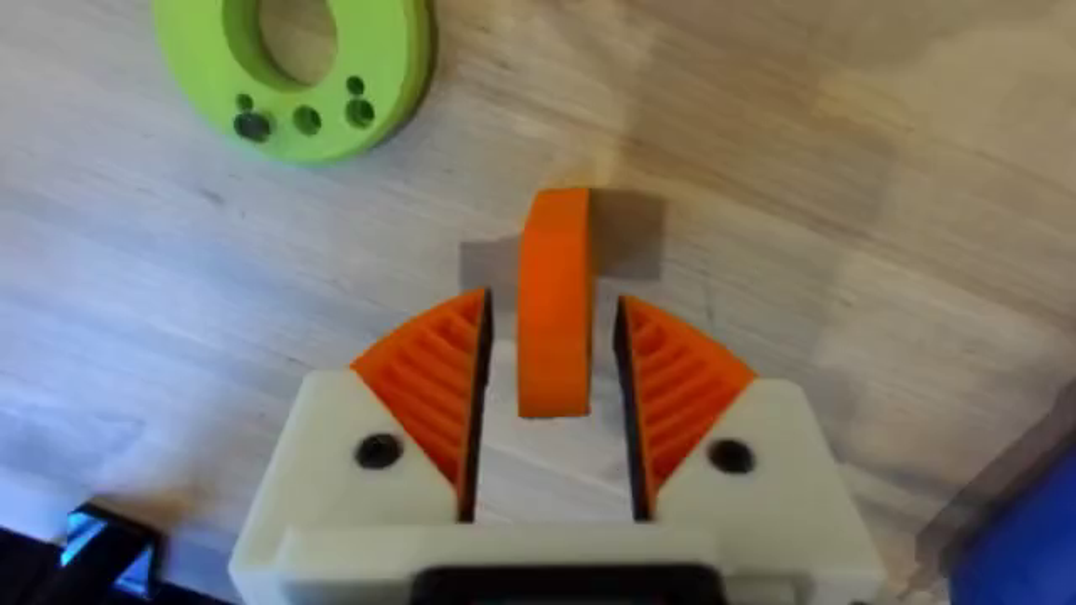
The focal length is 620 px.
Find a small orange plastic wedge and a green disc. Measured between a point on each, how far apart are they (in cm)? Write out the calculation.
Small orange plastic wedge: pixel (555, 249), depth ≈ 18.6 cm
Green disc: pixel (320, 123), depth ≈ 21.7 cm
Offset in the image plane ≈ 9.5 cm
Depth offset = 21.7 - 18.6 = 3.1 cm
Total distance = √(offset in the image plane² + depth offset²) = √(9.5² + 3.1²) = 10.0 cm
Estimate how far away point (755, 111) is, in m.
0.21
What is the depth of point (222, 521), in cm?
31.9
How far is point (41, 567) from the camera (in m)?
0.34
